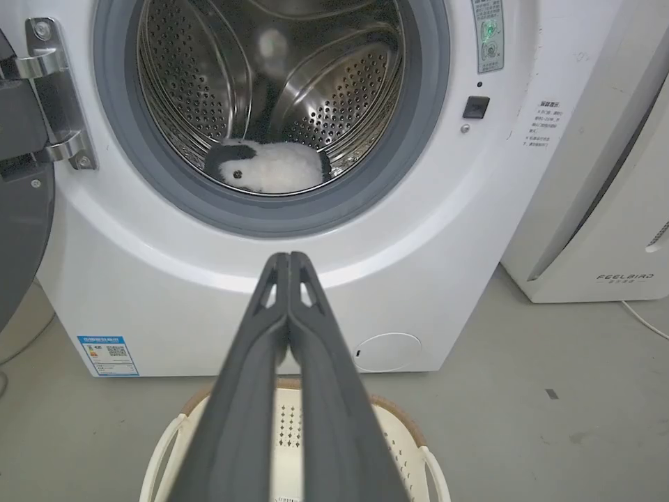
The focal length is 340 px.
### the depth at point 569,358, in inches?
29.6 inches

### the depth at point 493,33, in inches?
12.7 inches

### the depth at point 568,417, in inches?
25.3 inches

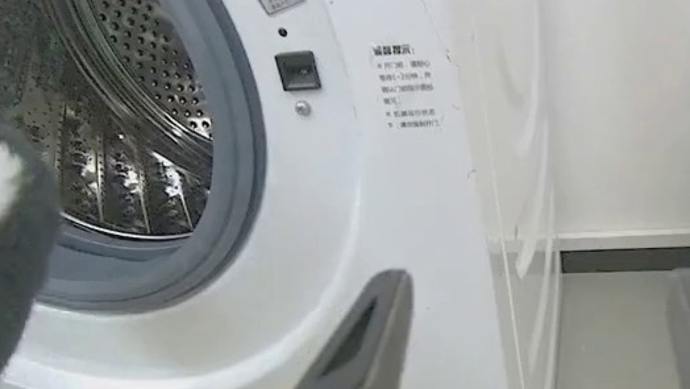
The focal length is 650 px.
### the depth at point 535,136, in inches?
27.0 inches

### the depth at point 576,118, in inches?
33.5 inches

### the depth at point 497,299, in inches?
16.3 inches

